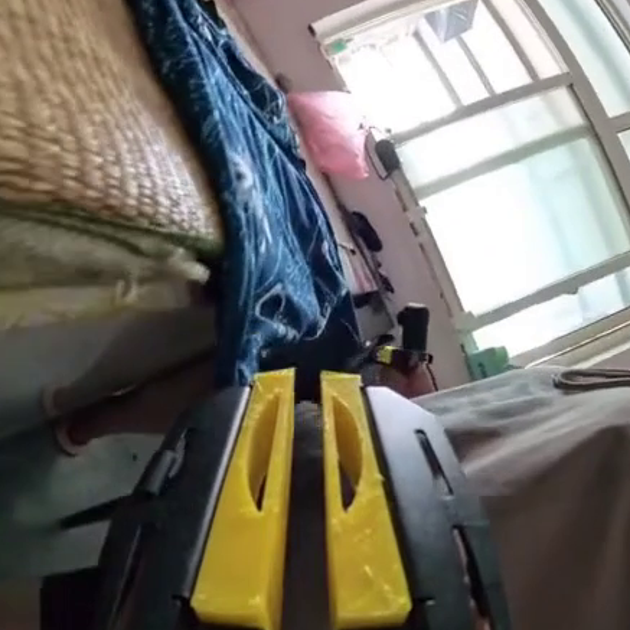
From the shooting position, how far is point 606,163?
213.0 centimetres

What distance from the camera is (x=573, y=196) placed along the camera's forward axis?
221.1cm

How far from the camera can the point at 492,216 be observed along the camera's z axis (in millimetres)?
2333

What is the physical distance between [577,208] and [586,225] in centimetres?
11.8

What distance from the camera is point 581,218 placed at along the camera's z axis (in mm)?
2208

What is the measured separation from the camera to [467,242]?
2369 mm

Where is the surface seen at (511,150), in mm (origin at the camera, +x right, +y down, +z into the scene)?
(1188, -1034, 2274)

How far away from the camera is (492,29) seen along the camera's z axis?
2230 millimetres

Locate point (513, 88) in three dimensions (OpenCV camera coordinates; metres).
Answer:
(1.223, -1.445, 2.211)

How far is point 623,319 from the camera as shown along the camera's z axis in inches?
84.89

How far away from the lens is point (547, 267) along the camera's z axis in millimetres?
2276

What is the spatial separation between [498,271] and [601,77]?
1.55 meters

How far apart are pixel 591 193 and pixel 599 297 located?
64.5 cm

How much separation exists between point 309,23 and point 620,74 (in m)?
2.04

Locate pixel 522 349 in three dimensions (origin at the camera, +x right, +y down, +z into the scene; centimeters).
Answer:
(126.5, 18.1, 231.1)

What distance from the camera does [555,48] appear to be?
6.853 feet

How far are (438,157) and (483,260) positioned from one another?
26.61 inches

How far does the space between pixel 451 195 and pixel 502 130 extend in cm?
54.1
